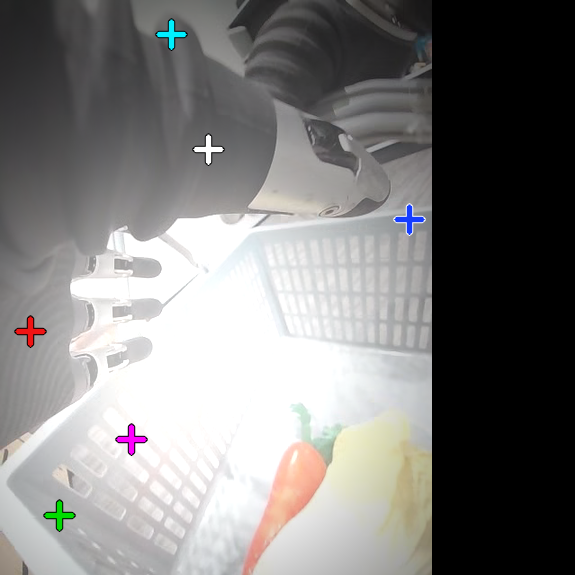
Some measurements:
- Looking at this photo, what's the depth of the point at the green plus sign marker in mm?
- roughly 153 millimeters
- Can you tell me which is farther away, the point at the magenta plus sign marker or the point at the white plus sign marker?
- the point at the magenta plus sign marker
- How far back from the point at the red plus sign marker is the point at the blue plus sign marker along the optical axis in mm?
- roughly 184 millimeters
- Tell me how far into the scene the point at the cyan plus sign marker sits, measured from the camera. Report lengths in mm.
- roughly 65 millimeters
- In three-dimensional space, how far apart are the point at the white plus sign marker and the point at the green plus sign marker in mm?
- roughly 206 millimeters
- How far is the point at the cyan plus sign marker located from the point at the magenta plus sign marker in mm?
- roughly 240 millimeters
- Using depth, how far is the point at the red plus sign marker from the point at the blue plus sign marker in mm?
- roughly 295 millimeters
